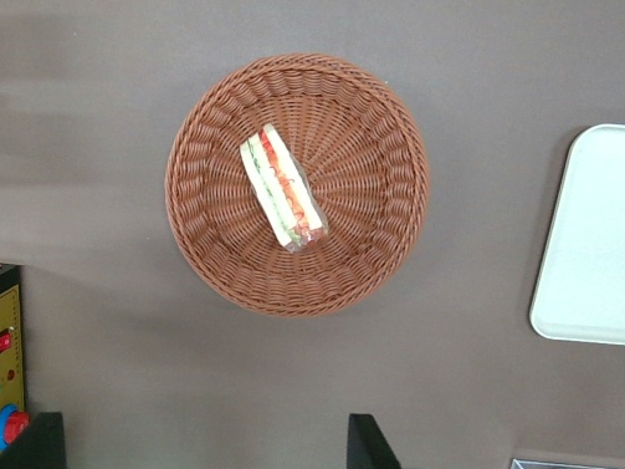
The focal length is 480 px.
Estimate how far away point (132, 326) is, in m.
0.652
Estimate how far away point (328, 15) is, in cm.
54.1
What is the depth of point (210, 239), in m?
0.592
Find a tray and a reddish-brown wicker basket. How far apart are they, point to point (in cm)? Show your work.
Tray: pixel (585, 300), depth ≈ 60.6 cm
Reddish-brown wicker basket: pixel (354, 138), depth ≈ 56.0 cm
Difference across the image ≈ 35.9 cm
Depth difference = 60.6 - 56.0 = 4.6 cm
Distance = sqrt(difference across the image^2 + depth difference^2) = sqrt(35.9^2 + 4.6^2) = 36.2 cm
